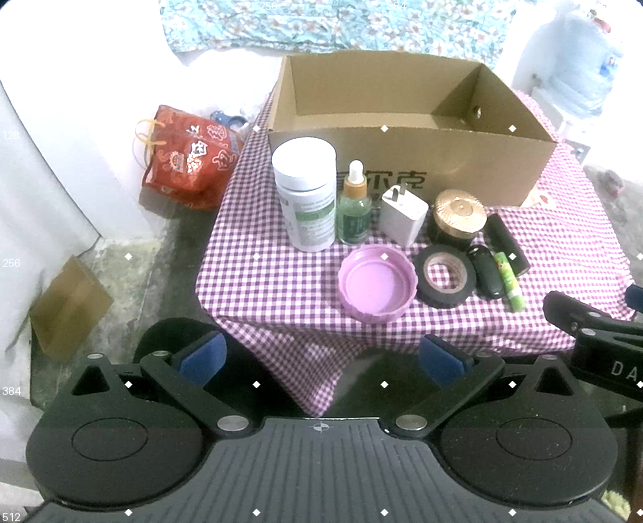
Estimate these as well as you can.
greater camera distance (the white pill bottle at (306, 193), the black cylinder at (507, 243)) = the black cylinder
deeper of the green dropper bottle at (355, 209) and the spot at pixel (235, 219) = the spot at pixel (235, 219)
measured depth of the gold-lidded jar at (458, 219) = 26.1 cm
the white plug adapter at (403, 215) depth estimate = 26.5 cm
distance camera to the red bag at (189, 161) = 70.0 cm
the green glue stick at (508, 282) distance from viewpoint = 25.7 cm
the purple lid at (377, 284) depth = 27.4 cm
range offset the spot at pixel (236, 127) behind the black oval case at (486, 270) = 69.8 cm
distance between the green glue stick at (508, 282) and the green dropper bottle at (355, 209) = 16.6 cm
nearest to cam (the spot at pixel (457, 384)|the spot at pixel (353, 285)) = the spot at pixel (457, 384)
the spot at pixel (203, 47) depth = 81.8 cm
